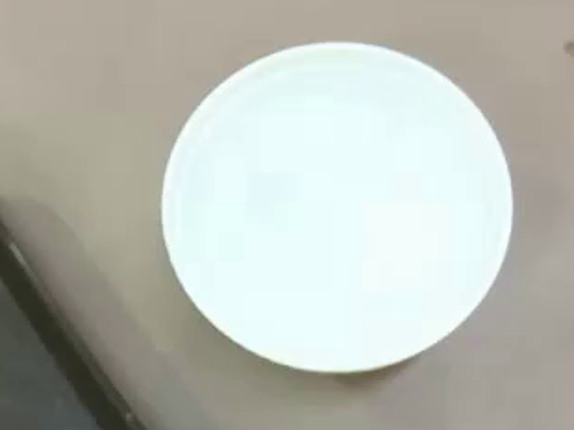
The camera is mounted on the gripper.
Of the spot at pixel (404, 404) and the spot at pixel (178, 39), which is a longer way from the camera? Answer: the spot at pixel (178, 39)
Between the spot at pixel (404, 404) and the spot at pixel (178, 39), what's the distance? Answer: 177 millimetres
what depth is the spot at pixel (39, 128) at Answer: 270 millimetres
